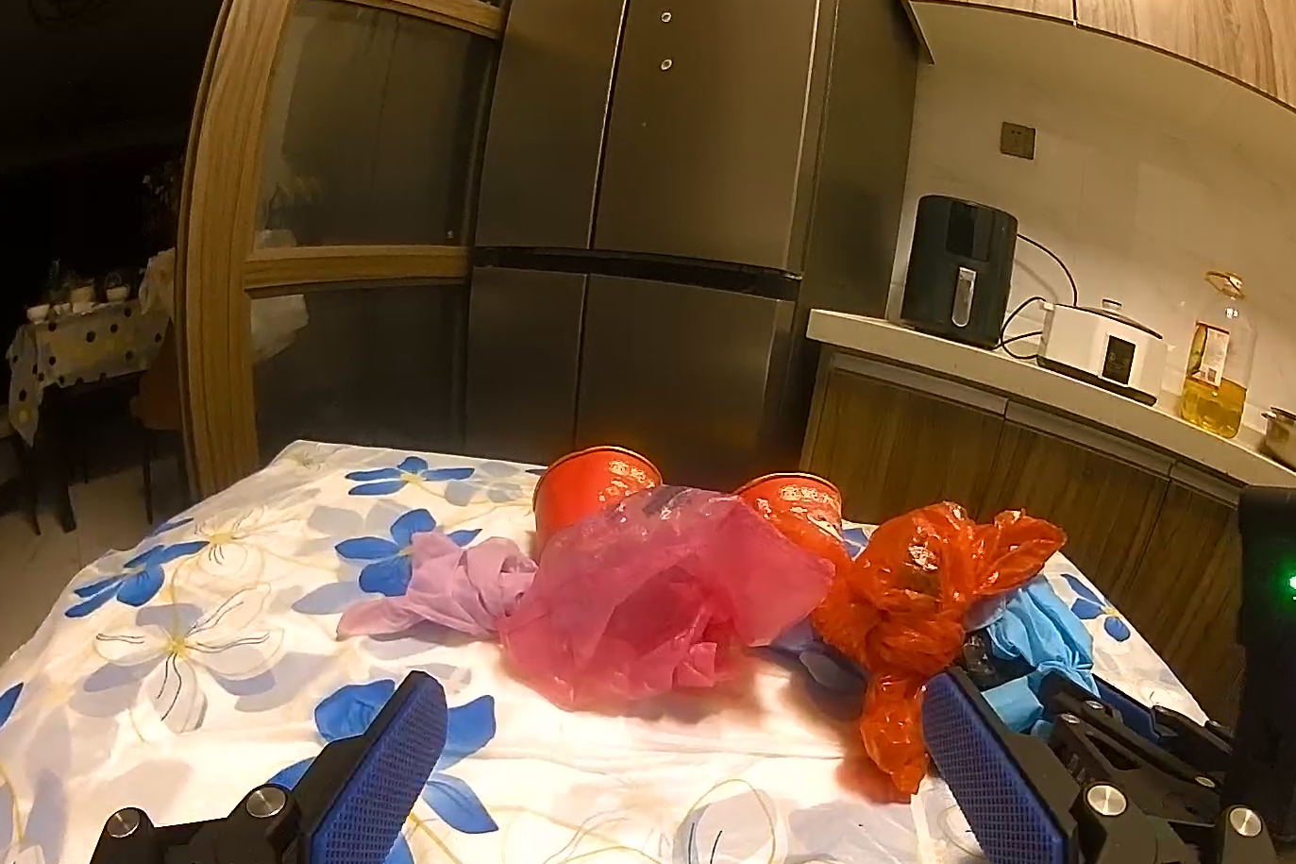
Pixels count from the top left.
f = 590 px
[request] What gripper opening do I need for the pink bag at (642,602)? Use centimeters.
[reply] 7.8
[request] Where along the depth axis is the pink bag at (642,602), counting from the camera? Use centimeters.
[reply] 21.7
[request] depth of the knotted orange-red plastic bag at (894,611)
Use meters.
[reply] 0.209
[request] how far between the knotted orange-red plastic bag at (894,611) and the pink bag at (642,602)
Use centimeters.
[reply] 9.5
